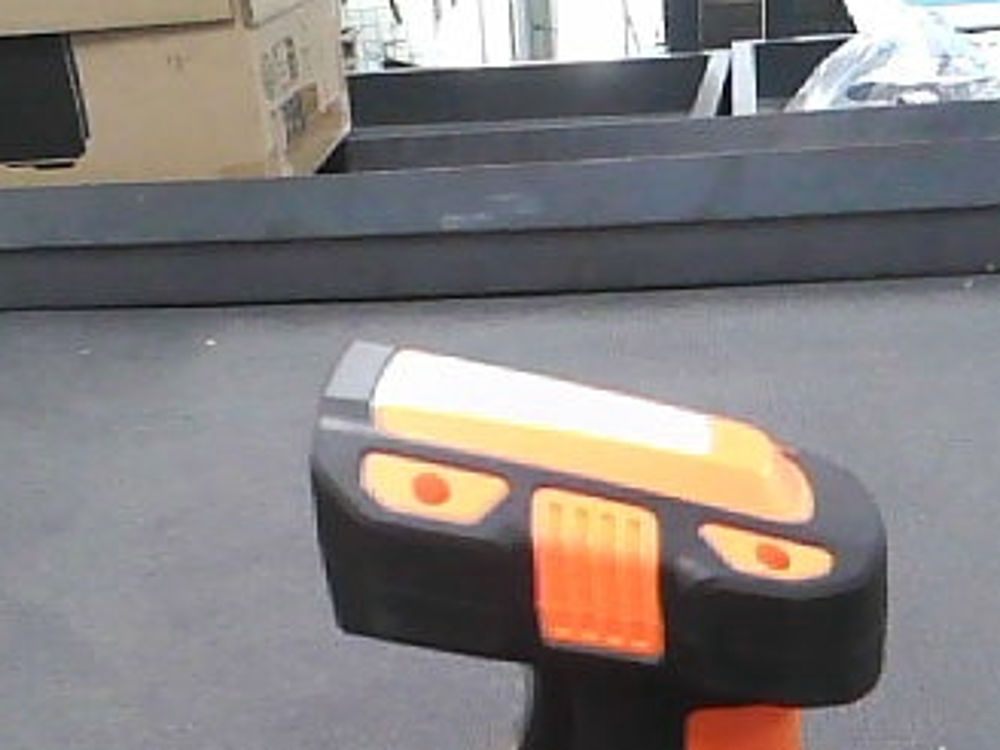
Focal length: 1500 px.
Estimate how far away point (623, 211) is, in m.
0.873
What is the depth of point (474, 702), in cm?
50.8
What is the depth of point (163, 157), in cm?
93.7
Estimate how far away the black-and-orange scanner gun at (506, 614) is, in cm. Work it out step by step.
True size ≈ 9.0 cm
Endpoints: (325, 565), (838, 704)
Apparent size = sqrt((838 - 325)^2 + (704 - 565)^2) = 531 px
Distance from the camera = focal length * true size / apparent size = 1500 * 9.0 / 531 = 25.4 cm
